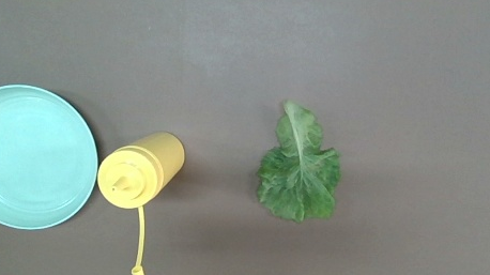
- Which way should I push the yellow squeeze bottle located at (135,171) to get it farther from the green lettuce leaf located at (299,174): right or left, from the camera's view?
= left
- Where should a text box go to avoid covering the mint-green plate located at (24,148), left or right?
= right
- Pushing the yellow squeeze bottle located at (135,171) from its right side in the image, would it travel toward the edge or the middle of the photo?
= the edge
